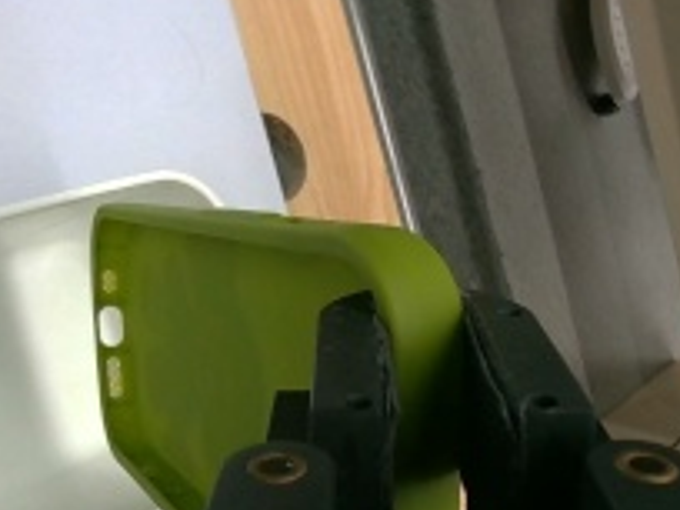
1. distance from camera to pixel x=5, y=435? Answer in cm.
26.9cm
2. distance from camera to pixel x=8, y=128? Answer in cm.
29.0cm
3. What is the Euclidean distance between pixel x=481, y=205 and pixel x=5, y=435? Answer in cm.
131.8cm
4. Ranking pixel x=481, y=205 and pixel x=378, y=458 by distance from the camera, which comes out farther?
pixel x=481, y=205
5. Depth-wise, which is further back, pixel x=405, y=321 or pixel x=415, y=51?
pixel x=415, y=51
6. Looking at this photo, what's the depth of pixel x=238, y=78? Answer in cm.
36.5cm
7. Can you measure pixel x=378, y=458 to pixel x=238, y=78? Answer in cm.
31.4cm
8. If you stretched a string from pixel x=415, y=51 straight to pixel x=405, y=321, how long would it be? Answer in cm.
142.4cm
